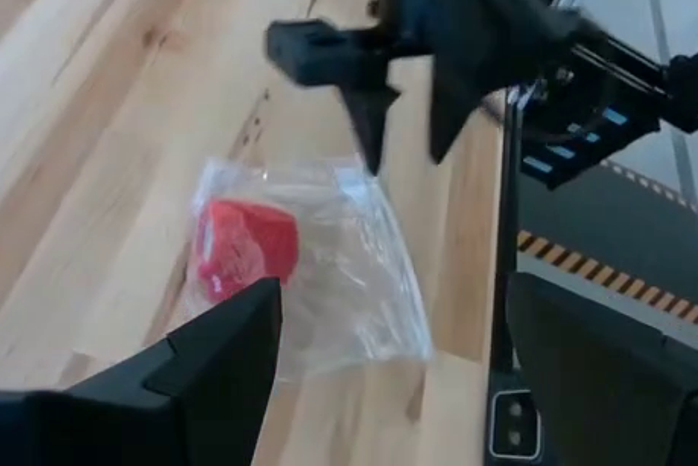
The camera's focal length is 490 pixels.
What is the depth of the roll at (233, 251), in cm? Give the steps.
Real size ~ 6.9 cm
Edges: (193, 251), (298, 251)
Size in the image = 298 - 193 = 105 px
Distance from the camera = focal length * real size / size in the image = 490 * 6.9 / 105 = 32.2 cm
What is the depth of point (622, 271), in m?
1.561
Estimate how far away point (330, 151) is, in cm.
39.8
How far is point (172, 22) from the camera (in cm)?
39.0
